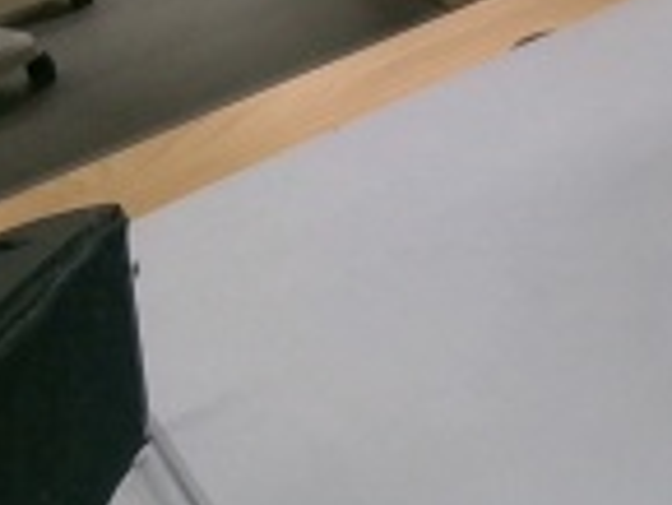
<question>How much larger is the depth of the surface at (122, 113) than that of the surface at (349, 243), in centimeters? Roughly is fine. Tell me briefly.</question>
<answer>Estimated 140 cm.</answer>
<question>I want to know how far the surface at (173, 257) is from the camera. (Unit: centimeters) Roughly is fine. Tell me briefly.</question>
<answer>44 cm from the camera.</answer>
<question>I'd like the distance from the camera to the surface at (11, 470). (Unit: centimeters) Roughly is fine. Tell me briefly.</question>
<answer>About 8 cm.</answer>
